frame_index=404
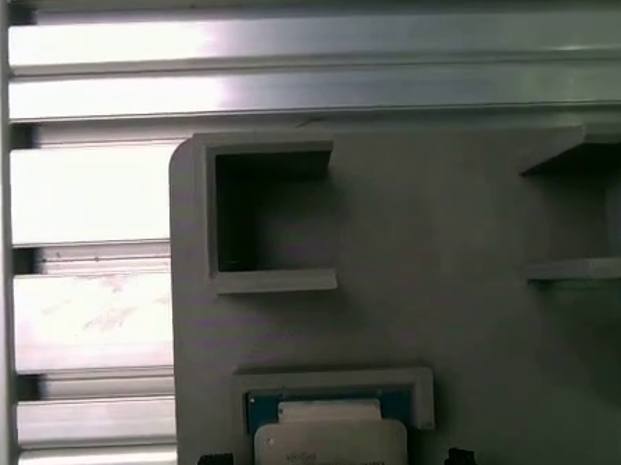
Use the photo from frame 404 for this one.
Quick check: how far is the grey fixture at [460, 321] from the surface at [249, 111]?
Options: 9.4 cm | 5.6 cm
9.4 cm
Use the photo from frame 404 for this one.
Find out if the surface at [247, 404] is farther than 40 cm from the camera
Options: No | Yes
No
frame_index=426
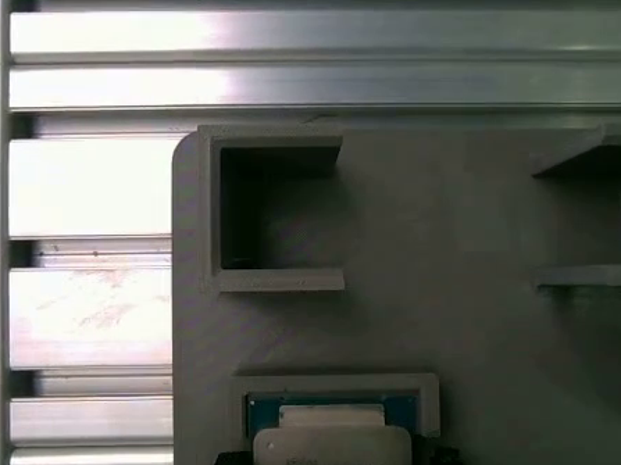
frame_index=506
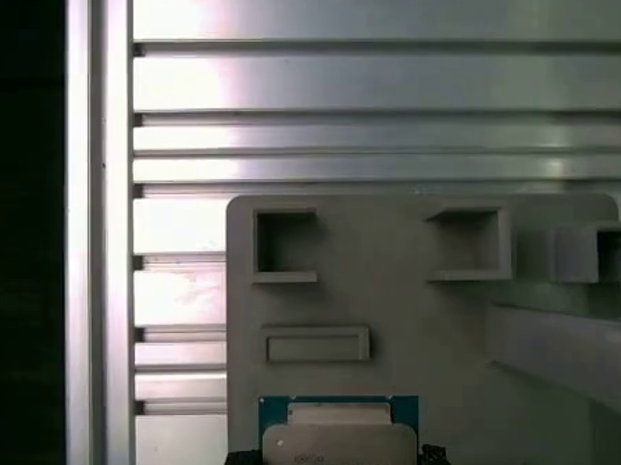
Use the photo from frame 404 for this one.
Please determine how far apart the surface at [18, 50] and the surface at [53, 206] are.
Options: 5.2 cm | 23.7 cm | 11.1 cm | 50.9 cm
5.2 cm
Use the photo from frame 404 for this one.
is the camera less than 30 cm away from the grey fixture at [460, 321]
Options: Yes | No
Yes
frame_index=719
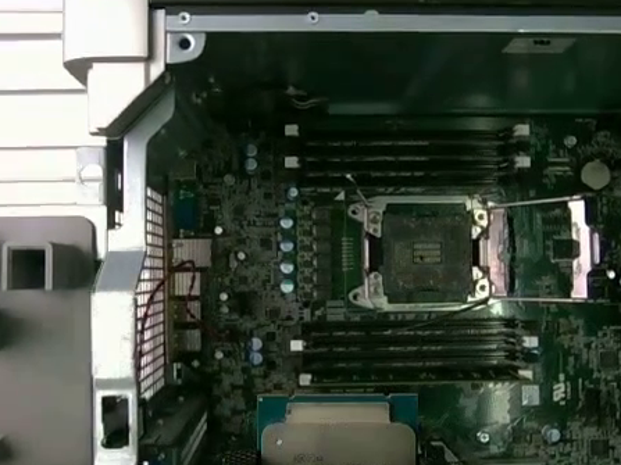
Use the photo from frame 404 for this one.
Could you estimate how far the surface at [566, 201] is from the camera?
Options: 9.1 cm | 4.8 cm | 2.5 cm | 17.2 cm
17.2 cm
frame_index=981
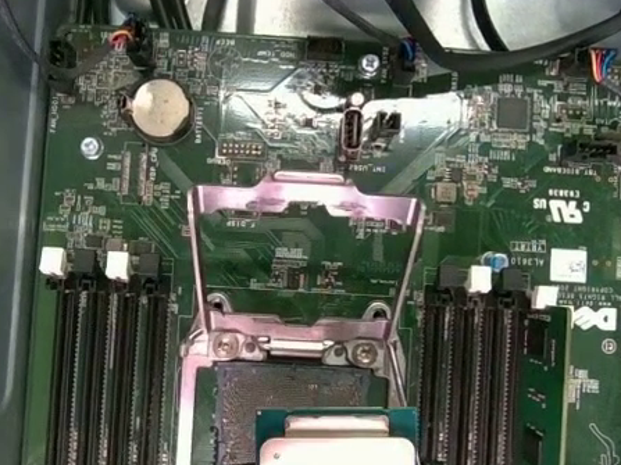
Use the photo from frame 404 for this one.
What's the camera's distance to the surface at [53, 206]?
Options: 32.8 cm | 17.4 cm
17.4 cm
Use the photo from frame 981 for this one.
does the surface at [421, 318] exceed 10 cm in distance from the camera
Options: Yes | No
Yes
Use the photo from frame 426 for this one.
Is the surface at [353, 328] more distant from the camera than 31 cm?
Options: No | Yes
No
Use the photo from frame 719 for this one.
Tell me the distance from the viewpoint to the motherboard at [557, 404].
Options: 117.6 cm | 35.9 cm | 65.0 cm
35.9 cm
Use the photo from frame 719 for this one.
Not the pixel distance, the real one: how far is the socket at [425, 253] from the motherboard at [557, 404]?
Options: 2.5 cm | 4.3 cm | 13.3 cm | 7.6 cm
13.3 cm
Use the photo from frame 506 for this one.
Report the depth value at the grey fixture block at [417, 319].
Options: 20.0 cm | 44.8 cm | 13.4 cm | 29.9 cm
29.9 cm
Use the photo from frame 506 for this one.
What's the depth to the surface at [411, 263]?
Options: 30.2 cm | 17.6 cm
30.2 cm
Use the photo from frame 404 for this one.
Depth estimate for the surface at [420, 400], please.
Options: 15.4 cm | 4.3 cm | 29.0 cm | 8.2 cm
15.4 cm
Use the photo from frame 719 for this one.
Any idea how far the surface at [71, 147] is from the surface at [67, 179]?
2.2 cm
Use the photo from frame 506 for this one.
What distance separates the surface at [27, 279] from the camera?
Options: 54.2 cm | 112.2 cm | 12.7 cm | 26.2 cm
112.2 cm
